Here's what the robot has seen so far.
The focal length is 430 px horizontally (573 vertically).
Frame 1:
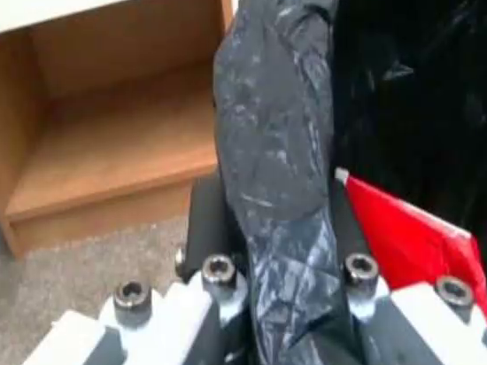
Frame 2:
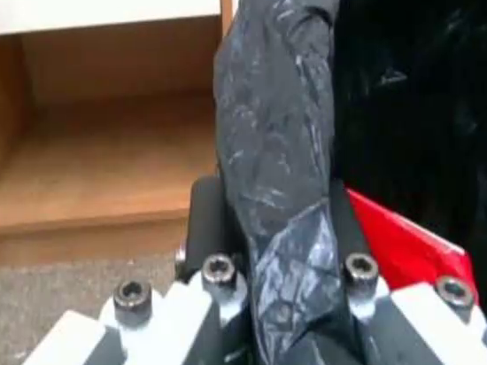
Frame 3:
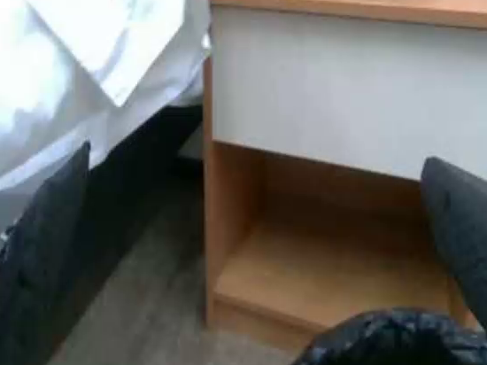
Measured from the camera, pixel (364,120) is 550 mm away.
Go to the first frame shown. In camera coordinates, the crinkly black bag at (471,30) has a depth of 192 mm.
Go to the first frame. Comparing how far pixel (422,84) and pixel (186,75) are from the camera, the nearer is pixel (422,84).
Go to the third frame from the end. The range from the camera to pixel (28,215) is 646 mm.
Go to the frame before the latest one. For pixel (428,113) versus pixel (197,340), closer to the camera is pixel (197,340).
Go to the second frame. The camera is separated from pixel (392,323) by 82 mm.
